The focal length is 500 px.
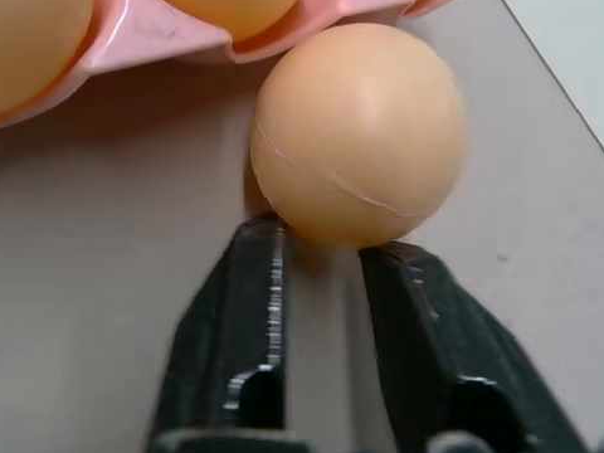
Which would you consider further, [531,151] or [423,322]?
[531,151]

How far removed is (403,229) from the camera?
8.5 centimetres

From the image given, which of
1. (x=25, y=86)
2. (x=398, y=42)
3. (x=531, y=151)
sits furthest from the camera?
(x=531, y=151)

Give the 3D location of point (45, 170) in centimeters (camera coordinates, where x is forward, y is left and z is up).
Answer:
(8.5, 4.5, 1.0)

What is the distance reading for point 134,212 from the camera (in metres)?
0.09

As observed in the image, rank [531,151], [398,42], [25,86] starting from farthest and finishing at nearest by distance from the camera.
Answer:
[531,151]
[398,42]
[25,86]

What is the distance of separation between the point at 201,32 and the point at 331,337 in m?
0.06

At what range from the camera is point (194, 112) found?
0.10m

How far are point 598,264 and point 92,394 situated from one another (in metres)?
0.13

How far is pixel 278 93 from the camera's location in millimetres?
83

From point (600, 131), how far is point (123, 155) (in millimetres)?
142

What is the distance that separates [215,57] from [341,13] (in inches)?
0.92

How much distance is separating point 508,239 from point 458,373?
7.2 centimetres

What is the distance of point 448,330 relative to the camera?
6.8 centimetres

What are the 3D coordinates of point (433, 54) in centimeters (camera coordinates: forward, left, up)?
(9.1, -2.4, 3.2)

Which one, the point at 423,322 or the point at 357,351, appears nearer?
the point at 423,322

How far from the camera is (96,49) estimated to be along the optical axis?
0.06m

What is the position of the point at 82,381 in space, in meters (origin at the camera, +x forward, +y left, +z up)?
(0.082, 0.037, -0.026)

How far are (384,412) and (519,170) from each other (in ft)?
0.25

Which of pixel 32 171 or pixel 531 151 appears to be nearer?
pixel 32 171

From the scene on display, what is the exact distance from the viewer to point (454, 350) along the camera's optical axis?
0.07 m

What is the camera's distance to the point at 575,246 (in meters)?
0.14

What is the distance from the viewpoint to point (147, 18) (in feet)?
0.22
